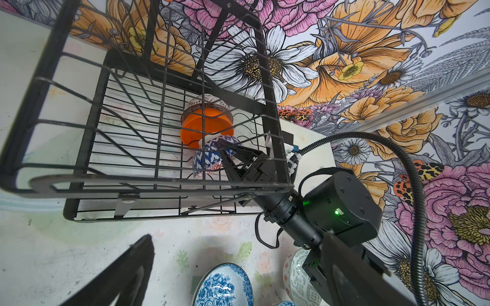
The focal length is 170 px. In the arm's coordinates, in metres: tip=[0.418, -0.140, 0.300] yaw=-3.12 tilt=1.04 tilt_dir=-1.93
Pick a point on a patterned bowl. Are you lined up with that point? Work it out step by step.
Patterned bowl: pixel (225, 287)
Going straight down, the gripper lands at: (151, 241)
Error right in the picture: about 0.147 m
Error up in the picture: about -0.077 m
Picture right, in the arm's axes = (cos(yaw), sin(yaw)) = (cos(-3.12), sin(-3.12)) = (-1.000, -0.022)
Picture up, in the arm's axes = (-sin(yaw), cos(yaw)) = (0.022, -1.000)
Move = error right * picture right + error up * picture up = 0.147 * (-1.000, -0.022) + (-0.077) * (0.022, -1.000) = (-0.149, 0.074) m
Goal = tip + move = (0.418, -0.140) + (-0.149, 0.074) = (0.269, -0.066) m
Length of the move = sqrt((-0.149)^2 + 0.074^2) = 0.166 m
Lined up (within 0.02 m)? 0.166 >= 0.02, so no
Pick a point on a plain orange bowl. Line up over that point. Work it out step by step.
Plain orange bowl: pixel (217, 123)
Going straight down, the gripper lands at: (151, 241)
Error right in the picture: about 0.064 m
Error up in the picture: about 0.199 m
Picture right, in the arm's axes = (cos(yaw), sin(yaw)) = (cos(-3.12), sin(-3.12)) = (-1.000, -0.022)
Picture up, in the arm's axes = (-sin(yaw), cos(yaw)) = (0.022, -1.000)
Move = error right * picture right + error up * picture up = 0.064 * (-1.000, -0.022) + 0.199 * (0.022, -1.000) = (-0.060, -0.200) m
Goal = tip + move = (0.418, -0.140) + (-0.060, -0.200) = (0.358, -0.340) m
Length of the move = sqrt((-0.060)^2 + (-0.200)^2) = 0.209 m
Lined up to begin with (within 0.02 m)? 0.209 >= 0.02, so no
